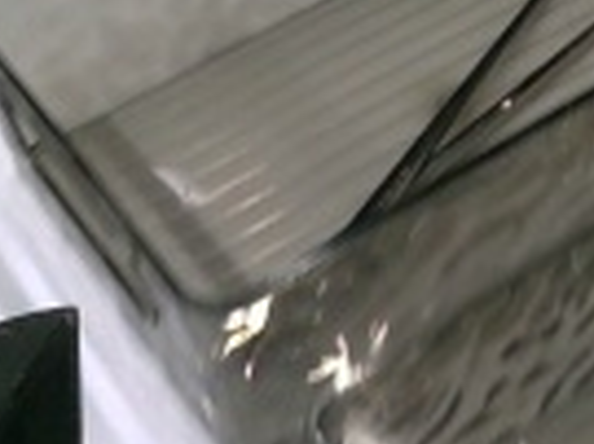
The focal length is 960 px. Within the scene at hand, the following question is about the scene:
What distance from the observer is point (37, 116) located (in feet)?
0.768

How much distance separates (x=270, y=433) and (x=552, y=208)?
0.295ft

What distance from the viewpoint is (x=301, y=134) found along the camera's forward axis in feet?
1.065

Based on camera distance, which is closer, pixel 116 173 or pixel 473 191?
pixel 473 191

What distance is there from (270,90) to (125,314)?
0.347 feet

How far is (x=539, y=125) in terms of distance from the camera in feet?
0.707

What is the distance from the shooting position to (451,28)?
35.3 cm

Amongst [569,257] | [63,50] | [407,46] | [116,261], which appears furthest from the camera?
[407,46]

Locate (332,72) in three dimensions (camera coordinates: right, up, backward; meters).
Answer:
(0.012, 0.052, -0.342)

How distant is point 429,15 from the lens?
35.9cm

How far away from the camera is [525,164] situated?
0.220m

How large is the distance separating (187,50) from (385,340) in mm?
155

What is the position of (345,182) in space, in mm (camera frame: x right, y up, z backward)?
(15, 12, -309)

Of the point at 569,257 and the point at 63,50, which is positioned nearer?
the point at 569,257

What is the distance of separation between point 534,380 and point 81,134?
181 millimetres

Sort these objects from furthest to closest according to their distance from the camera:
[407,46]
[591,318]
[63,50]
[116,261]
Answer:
[407,46] > [63,50] > [116,261] > [591,318]

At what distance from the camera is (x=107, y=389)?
0.879 ft

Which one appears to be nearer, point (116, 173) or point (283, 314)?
point (283, 314)

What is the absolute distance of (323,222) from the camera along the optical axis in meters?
0.299

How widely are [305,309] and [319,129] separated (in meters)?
0.133

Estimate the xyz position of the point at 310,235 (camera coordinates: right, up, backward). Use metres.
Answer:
(0.004, -0.004, -0.296)

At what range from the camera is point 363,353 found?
9.14 inches

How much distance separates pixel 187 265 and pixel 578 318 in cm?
12.2
